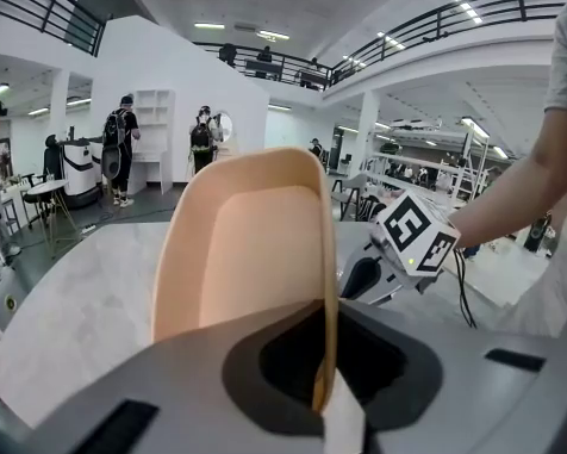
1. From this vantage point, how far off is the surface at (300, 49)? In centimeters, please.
382.2
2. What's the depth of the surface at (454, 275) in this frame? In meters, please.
0.404
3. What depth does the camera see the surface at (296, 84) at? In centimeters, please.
446.4
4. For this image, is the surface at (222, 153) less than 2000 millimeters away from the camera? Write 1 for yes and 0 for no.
0
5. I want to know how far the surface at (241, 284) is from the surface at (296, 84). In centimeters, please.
610.8
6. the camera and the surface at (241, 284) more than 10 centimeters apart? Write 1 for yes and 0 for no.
1
